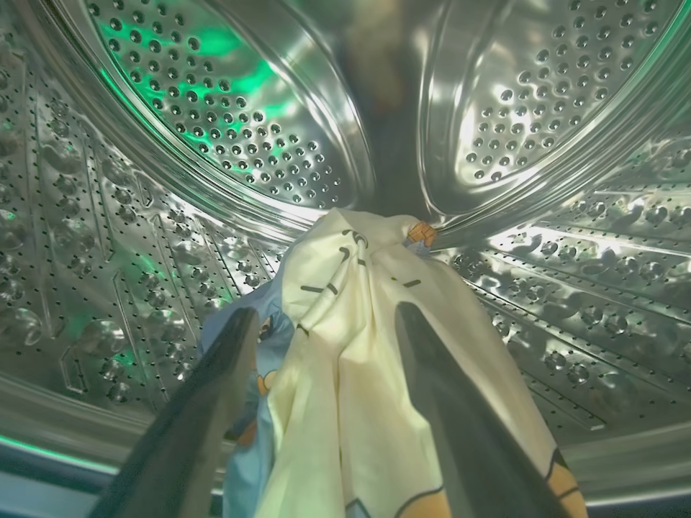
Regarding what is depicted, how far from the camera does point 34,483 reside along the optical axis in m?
0.12

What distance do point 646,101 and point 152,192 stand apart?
0.40m

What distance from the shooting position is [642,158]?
0.26 m

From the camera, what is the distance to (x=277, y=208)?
35.1 centimetres

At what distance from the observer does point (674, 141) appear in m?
0.25

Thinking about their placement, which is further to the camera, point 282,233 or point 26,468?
point 282,233

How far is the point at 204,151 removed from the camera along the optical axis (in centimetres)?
31.4

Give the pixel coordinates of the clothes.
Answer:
(352,352)

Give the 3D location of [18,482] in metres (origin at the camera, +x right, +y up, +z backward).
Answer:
(-0.114, -0.078, -0.114)

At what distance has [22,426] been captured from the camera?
0.13 metres

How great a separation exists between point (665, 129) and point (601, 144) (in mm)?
41

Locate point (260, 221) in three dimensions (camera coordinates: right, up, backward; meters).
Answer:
(-0.086, 0.038, -0.348)

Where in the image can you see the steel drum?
(20, 215)

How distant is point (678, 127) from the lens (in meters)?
0.24

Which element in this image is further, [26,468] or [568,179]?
[568,179]

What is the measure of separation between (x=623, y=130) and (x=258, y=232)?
31.8 centimetres

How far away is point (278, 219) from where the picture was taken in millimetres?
352
